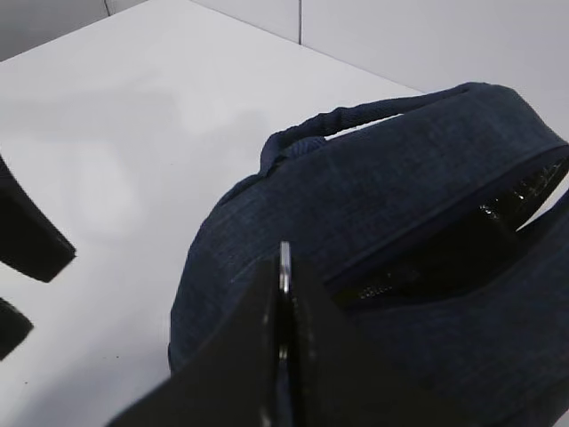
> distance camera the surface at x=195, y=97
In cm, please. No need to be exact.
About 57 centimetres from the camera.
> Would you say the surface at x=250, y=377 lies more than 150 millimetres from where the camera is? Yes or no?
No
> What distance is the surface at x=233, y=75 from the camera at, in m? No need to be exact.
The camera is 0.60 metres from the surface at x=233, y=75.
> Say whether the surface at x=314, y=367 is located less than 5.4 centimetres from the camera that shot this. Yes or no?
No
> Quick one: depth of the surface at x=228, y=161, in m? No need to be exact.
Its depth is about 0.49 metres.
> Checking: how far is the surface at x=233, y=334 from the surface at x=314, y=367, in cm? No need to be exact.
It comes to 2 centimetres.
